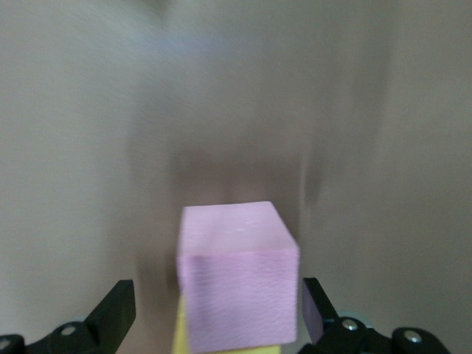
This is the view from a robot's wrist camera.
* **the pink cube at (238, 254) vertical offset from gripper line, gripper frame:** up: 3cm
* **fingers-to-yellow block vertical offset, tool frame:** down: 5cm
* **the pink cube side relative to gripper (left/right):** right
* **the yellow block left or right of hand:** left
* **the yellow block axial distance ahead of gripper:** 1cm
